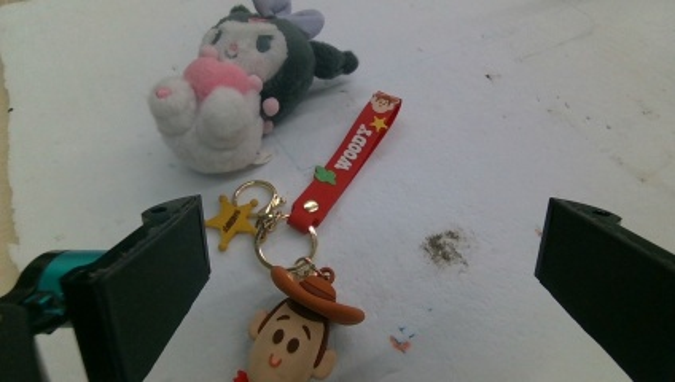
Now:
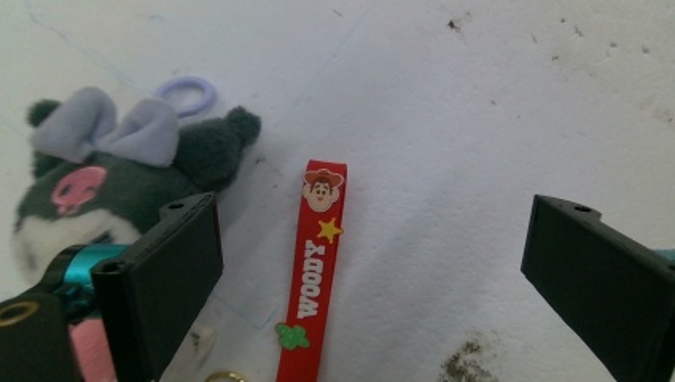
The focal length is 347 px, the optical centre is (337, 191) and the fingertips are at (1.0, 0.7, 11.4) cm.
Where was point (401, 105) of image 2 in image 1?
[444, 98]
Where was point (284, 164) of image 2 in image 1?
[358, 98]
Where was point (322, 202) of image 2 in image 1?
[380, 108]
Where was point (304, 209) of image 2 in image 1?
[367, 108]
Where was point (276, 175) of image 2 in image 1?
[350, 101]
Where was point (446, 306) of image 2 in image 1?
[441, 205]
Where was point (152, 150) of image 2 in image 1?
[307, 26]
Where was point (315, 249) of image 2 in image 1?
[365, 131]
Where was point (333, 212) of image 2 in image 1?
[385, 115]
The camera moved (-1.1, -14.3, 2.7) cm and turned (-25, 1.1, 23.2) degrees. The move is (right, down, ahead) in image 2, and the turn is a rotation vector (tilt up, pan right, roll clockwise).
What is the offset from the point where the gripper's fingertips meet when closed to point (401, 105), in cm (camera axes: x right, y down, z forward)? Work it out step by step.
Same point in image 1: (444, 98)
Lens distortion: small
Without the rotation = (444, 98) rotated by (25, -1.1, -23.2) degrees = (372, -144)
Parallax in y = -144 - 105 = -249 px
Pixels from centre = -144 - 191 = -335 px
Depth = (focal length * move down - pixels from centre * move ahead) / parallax = (347 * (-14.3) - (-335) * 2.7) / (-249) = (-4962.1 - (-904.5)) / (-249) = -4057.6 / (-249) = 16.3 cm
Right of the camera = (x - centre x) * depth / focal length = (401 - 337) * 16.3 / 347 = 3.0 cm
Down from the camera = (y - centre y) * depth / focal length = (105 - 191) * 16.3 / 347 = -4.0 cm
Offset = (right, down, depth) - fingertips = (3.0, -4.0, 16.3) - (1.0, 0.7, 11.4) = (2.0, -4.7, 4.9) cm
Between the fingers? no
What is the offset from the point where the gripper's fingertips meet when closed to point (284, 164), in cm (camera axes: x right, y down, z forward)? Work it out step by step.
Same point in image 1: (358, 98)
Lens distortion: small
Without the rotation = (358, 98) rotated by (25, -1.1, -23.2) degrees = (272, -95)
Parallax in y = -95 - 164 = -259 px
Pixels from centre = -95 - 191 = -286 px
Depth = (focal length * move down - pixels from centre * move ahead) / parallax = (347 * (-14.3) - (-286) * 2.7) / (-259) = (-4962.1 - (-772.2)) / (-259) = -4189.9 / (-259) = 16.2 cm
Right of the camera = (x - centre x) * depth / focal length = (284 - 337) * 16.2 / 347 = -2.5 cm
Down from the camera = (y - centre y) * depth / focal length = (164 - 191) * 16.2 / 347 = -1.3 cm
Offset = (right, down, depth) - fingertips = (-2.5, -1.3, 16.2) - (1.0, 0.7, 11.4) = (-3.5, -2.0, 4.8) cm
Between the fingers? no
